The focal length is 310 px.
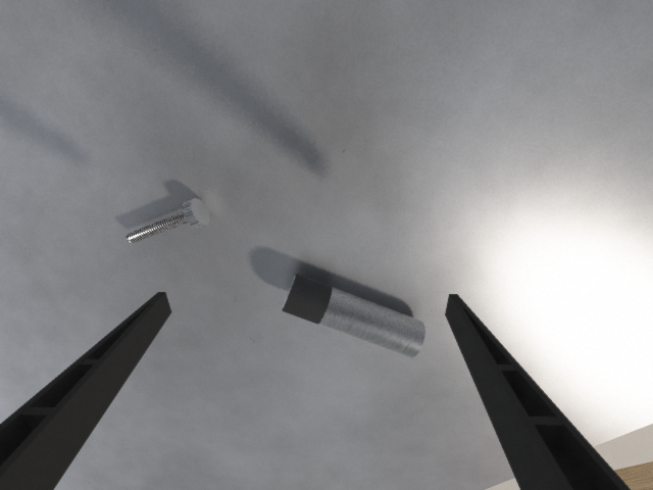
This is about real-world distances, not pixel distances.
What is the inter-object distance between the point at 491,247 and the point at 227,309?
0.130 m

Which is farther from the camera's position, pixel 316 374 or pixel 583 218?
pixel 316 374

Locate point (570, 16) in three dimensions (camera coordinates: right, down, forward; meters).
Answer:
(0.078, -0.073, 0.100)

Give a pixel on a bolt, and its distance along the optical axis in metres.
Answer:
[191,214], 0.127 metres

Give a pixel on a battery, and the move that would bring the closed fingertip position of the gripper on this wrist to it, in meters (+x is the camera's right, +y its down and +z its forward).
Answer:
(354, 316), offset (0.019, 0.013, 0.036)

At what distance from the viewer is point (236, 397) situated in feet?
0.632

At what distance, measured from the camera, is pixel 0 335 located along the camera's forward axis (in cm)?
18.2

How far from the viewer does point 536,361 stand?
0.164 meters

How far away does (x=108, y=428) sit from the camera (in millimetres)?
216

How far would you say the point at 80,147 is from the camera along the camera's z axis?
130 mm

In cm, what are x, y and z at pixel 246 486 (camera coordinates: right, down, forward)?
(-6.1, 18.3, 23.7)

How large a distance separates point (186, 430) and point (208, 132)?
196 mm

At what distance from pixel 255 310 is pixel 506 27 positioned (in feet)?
0.504

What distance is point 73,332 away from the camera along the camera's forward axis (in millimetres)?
177

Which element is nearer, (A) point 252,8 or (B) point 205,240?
(A) point 252,8

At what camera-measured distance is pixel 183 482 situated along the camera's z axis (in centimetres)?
24.1

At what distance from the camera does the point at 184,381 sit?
18.9cm

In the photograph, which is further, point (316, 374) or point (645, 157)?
point (316, 374)

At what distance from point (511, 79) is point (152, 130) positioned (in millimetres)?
135
